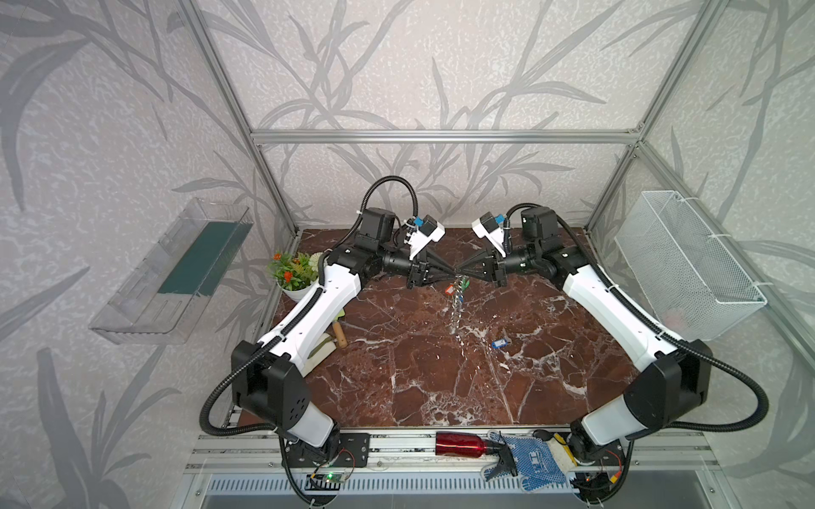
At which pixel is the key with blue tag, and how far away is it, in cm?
(502, 342), 92.7 cm
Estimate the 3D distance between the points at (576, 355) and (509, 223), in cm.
52.2
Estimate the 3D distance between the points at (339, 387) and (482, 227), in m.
0.589
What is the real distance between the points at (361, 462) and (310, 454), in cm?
11.9
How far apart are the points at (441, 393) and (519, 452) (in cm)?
22.8
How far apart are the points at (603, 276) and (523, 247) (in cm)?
17.4
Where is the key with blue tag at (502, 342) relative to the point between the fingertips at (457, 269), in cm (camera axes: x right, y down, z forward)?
15.6, 22.8, 23.4
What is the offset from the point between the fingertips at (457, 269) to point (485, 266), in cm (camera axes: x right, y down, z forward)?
5.8, -0.8, -2.1
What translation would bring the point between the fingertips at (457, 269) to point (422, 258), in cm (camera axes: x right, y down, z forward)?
-7.6, -2.7, -4.6
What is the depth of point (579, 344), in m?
0.930
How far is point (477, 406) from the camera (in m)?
0.821
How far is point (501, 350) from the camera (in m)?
0.917
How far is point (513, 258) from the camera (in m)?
0.648
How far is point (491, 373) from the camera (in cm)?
87.4
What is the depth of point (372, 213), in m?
0.613
